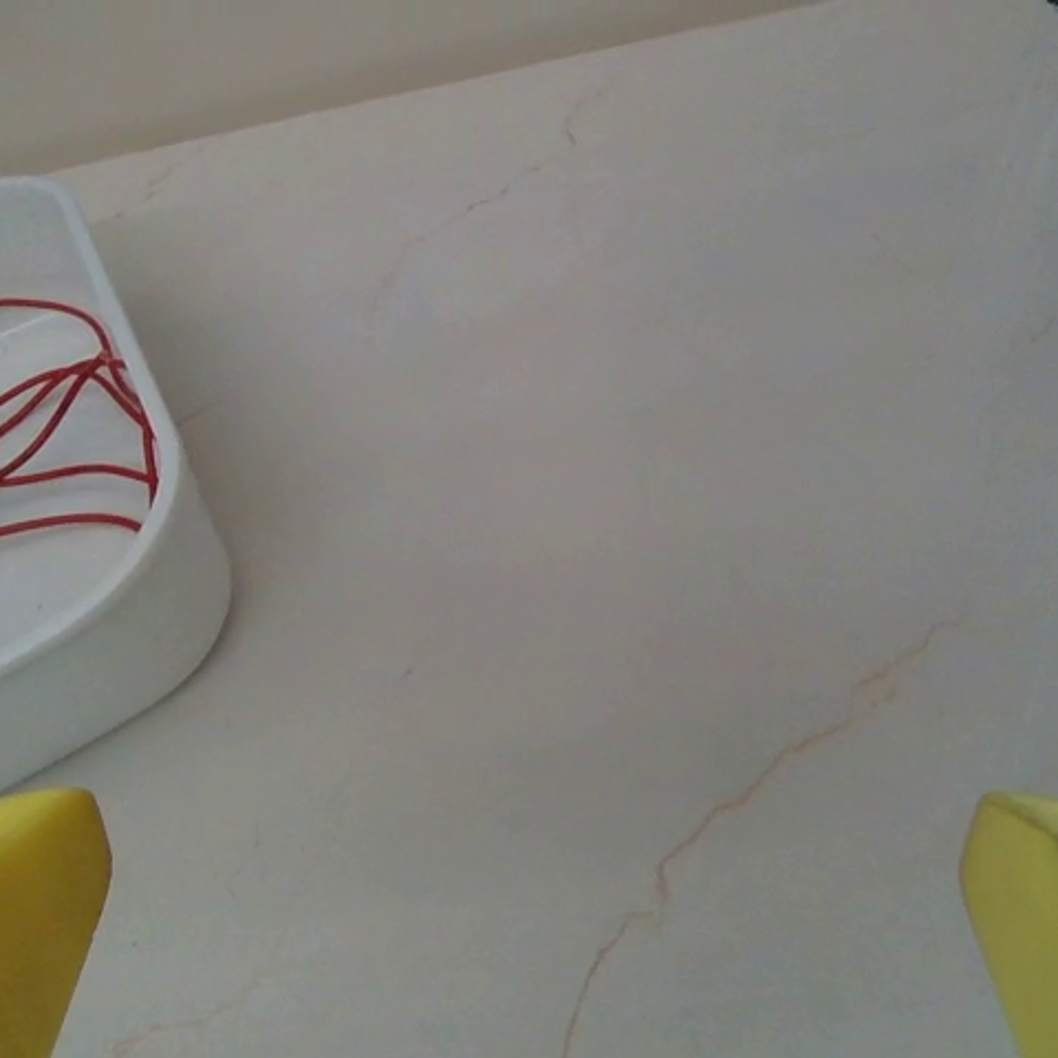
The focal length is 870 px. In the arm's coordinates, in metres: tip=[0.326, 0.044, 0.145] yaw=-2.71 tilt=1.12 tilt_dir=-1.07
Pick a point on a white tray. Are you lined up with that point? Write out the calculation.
White tray: at (84, 664)
Where the gripper would land if lowered vertically: (615, 1016)
Error right in the image ≈ -0.129 m
Error up in the image ≈ 0.075 m
Image right, in the arm's axes = (cos(yaw), sin(yaw)) = (cos(-2.71), sin(-2.71)) = (-0.908, -0.418)
Image up, in the arm's axes = (-sin(yaw), cos(yaw)) = (0.418, -0.908)
Move = error right × image right + error up × image up = -0.129 × (-0.908, -0.418) + 0.075 × (0.418, -0.908) = (0.148, -0.014) m
New position = tip + move = (0.326, 0.044) + (0.148, -0.014) = (0.474, 0.030) m
Distance to move = √(0.148² + (-0.014)²) = 0.149 m
Lined up (within 0.02 m)? 0.149 ≥ 0.02, so no
